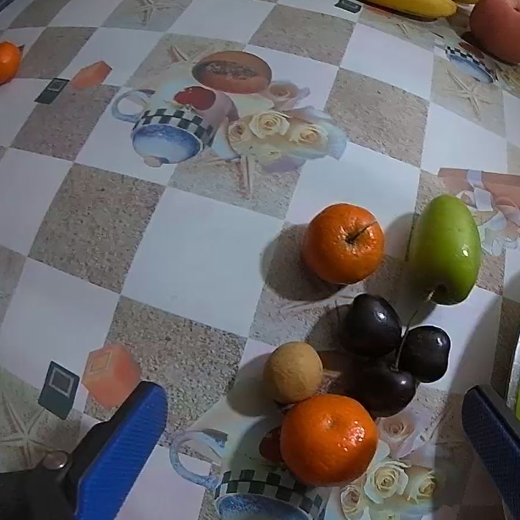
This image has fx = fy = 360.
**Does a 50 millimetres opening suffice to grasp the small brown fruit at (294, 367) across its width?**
Yep

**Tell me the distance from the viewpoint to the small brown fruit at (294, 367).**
Roughly 139 millimetres

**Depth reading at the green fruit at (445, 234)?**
Roughly 155 millimetres

